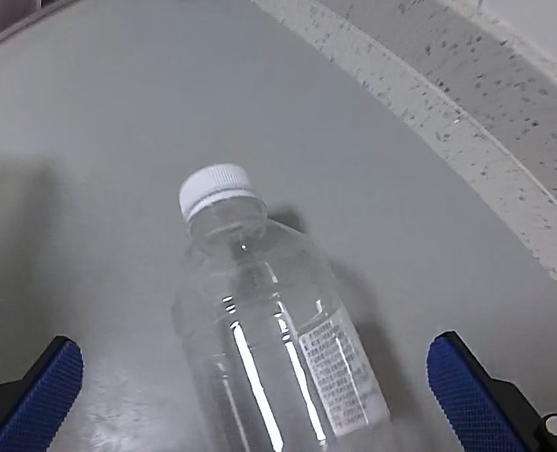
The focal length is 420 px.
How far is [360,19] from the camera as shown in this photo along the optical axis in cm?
25.8

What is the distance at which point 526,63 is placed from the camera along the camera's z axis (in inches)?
6.61

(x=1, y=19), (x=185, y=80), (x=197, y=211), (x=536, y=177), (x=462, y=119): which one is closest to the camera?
(x=197, y=211)

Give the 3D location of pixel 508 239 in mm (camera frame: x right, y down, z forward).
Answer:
(117, 7, 187)

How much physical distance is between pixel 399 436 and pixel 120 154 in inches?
8.03

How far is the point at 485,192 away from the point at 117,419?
210 mm

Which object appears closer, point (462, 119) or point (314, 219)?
point (314, 219)

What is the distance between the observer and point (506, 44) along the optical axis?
0.173 meters

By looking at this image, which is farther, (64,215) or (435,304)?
(64,215)

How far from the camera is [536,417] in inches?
2.77

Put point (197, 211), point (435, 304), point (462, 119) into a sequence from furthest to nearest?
point (462, 119) > point (435, 304) > point (197, 211)

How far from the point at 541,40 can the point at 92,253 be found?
25.0 cm

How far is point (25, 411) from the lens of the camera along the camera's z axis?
72 mm

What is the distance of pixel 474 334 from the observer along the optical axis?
16.6 centimetres

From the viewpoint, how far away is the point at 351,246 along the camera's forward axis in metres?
0.191

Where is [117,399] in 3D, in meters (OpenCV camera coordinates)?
(-0.068, 0.076, 0.159)

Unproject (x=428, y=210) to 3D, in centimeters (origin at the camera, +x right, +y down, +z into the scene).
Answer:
(7.5, -0.8, 19.8)

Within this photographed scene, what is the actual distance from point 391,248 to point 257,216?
2.76 inches

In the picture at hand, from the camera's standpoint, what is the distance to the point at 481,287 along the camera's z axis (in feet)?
0.580

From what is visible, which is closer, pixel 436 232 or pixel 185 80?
pixel 436 232

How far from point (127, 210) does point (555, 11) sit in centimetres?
23.7

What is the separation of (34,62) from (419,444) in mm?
372

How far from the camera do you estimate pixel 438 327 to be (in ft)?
0.556
